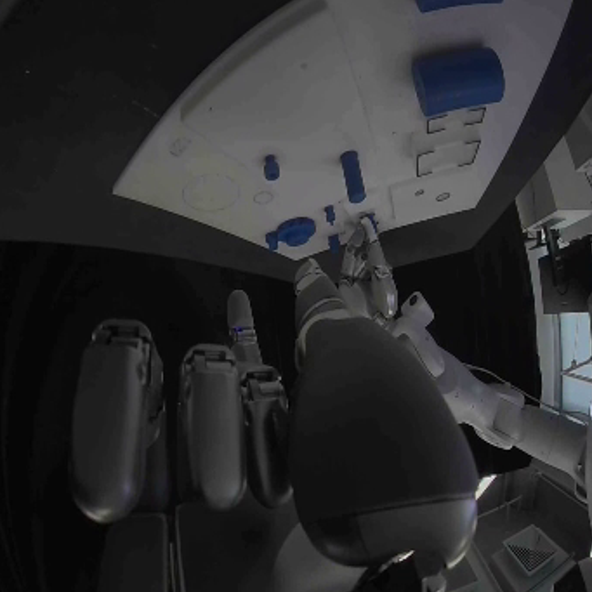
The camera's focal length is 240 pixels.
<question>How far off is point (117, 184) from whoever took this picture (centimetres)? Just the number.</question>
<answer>18.1</answer>
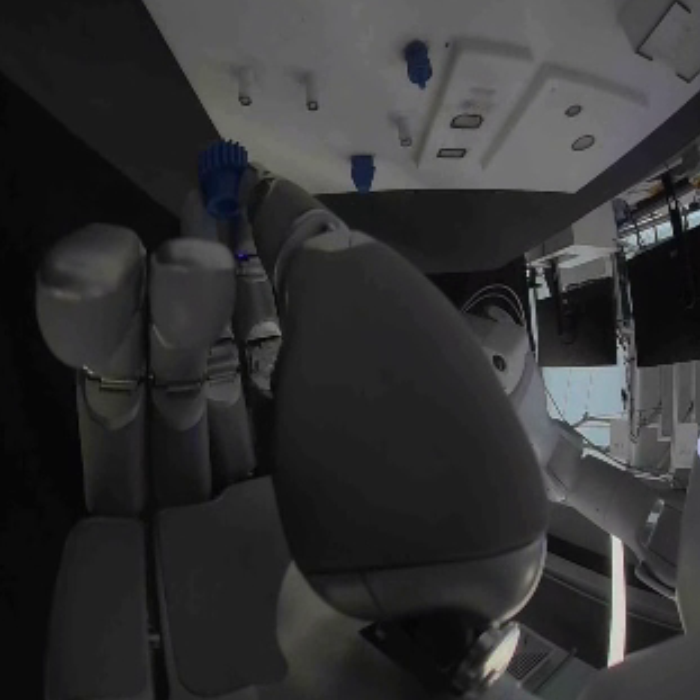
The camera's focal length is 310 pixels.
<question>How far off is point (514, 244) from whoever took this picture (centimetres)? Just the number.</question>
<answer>49.4</answer>
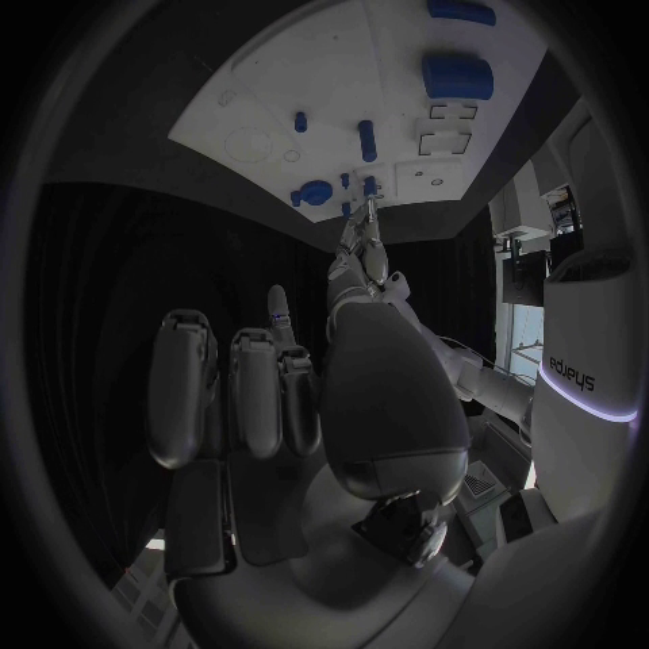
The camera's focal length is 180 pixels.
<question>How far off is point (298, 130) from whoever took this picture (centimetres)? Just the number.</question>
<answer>14.4</answer>
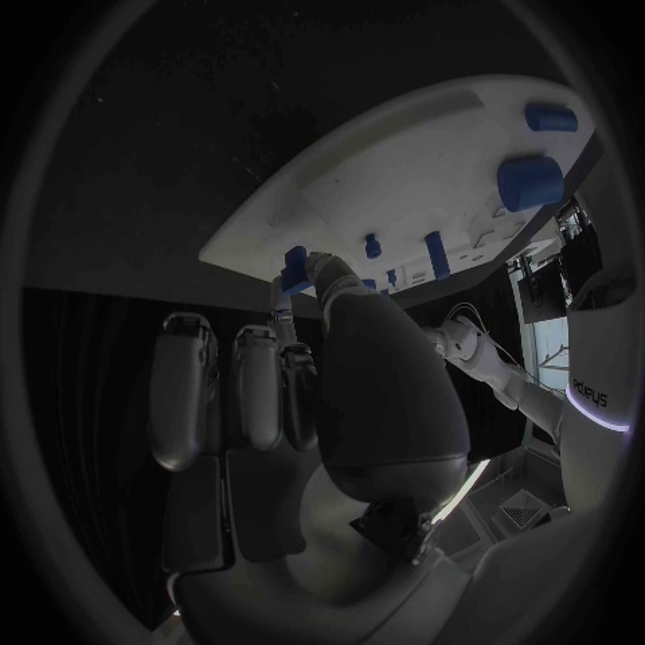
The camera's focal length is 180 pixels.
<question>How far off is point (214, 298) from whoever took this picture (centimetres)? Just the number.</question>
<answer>25.2</answer>
